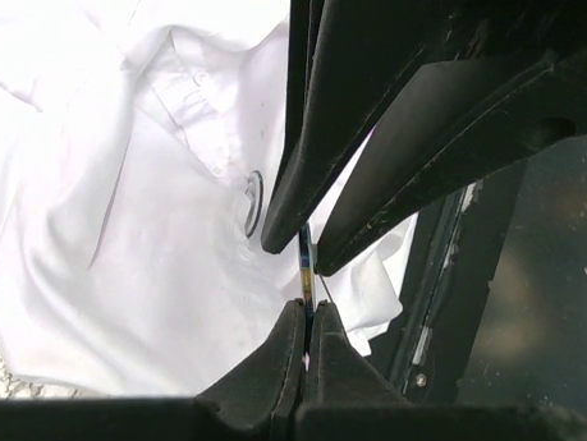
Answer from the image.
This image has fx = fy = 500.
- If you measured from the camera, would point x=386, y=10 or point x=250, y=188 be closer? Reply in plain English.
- Of point x=386, y=10 and point x=250, y=188, nearest the camera position is point x=386, y=10.
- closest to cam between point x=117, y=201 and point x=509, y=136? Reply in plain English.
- Out of point x=117, y=201 and point x=509, y=136, closest to the camera is point x=509, y=136.
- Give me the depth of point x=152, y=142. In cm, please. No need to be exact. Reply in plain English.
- Point x=152, y=142 lies at roughly 31 cm from the camera.
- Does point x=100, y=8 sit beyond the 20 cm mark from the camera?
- yes
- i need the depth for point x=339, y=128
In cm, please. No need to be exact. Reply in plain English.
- From the lens, point x=339, y=128 is about 10 cm away.
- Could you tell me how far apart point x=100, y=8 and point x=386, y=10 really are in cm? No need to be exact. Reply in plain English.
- Point x=100, y=8 and point x=386, y=10 are 32 cm apart.
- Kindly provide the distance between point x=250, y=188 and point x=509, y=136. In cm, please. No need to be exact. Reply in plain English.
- Point x=250, y=188 and point x=509, y=136 are 23 cm apart.
